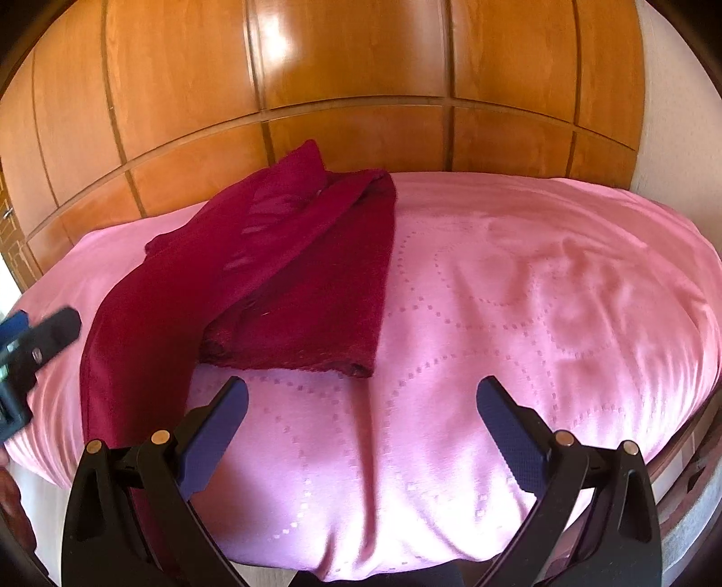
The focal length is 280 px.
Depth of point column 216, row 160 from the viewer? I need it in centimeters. roughly 48.3 centimeters
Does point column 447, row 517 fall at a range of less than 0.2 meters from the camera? yes
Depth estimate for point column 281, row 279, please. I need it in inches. roughly 9.0 inches
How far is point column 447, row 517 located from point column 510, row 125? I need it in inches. roughly 27.1 inches
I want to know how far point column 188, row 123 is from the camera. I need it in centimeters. roughly 41.7 centimeters
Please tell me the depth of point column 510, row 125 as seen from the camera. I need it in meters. roughly 0.465 meters
